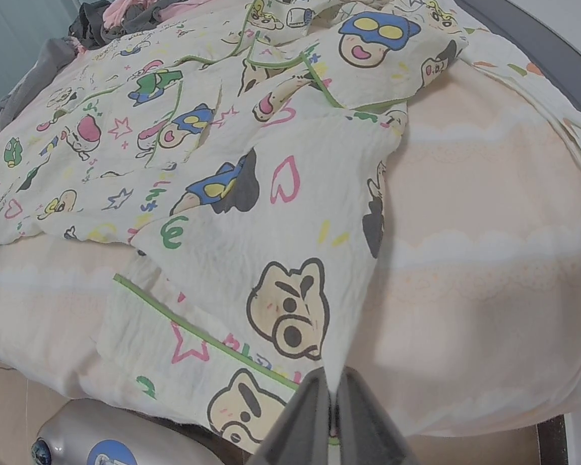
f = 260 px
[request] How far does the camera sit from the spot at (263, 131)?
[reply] 12.6 cm
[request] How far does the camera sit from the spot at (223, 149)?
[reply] 15.1 cm
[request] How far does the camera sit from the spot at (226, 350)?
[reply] 10.7 cm
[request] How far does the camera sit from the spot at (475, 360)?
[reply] 8.7 cm
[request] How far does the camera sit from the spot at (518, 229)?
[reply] 10.0 cm
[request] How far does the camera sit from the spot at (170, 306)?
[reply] 12.2 cm
